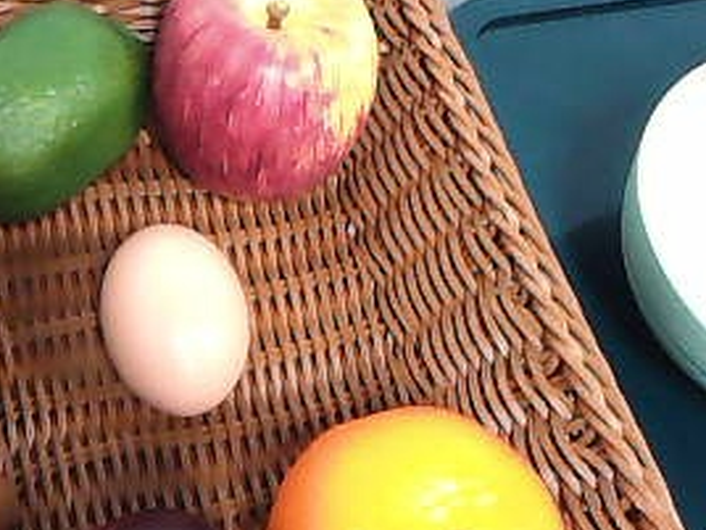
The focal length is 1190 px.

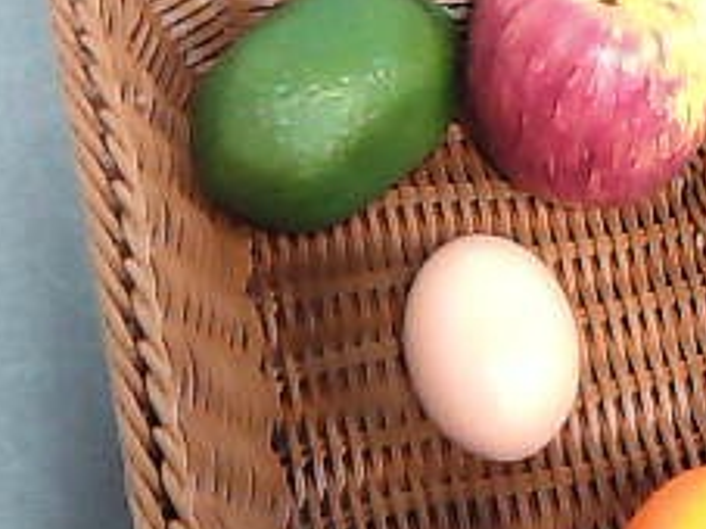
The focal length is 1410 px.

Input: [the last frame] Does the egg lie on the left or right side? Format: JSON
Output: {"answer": "right"}
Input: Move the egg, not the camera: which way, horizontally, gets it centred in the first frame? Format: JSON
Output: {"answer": "right"}
